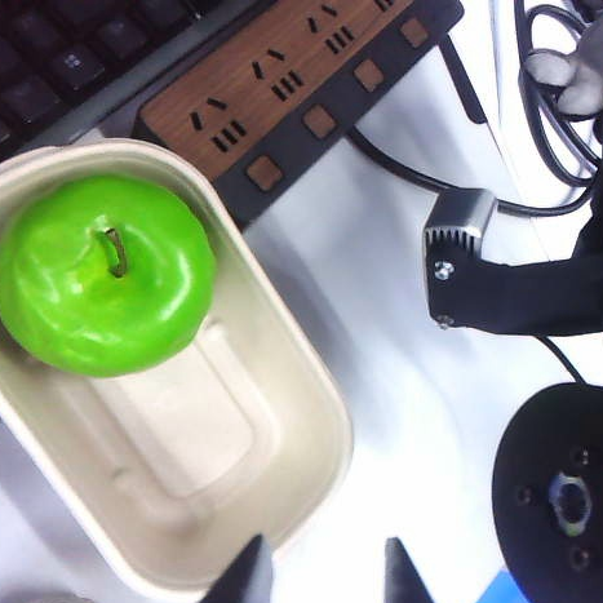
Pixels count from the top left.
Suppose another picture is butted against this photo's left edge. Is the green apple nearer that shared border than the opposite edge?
Yes

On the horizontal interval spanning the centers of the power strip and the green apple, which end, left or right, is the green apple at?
Left

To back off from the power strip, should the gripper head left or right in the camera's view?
Right

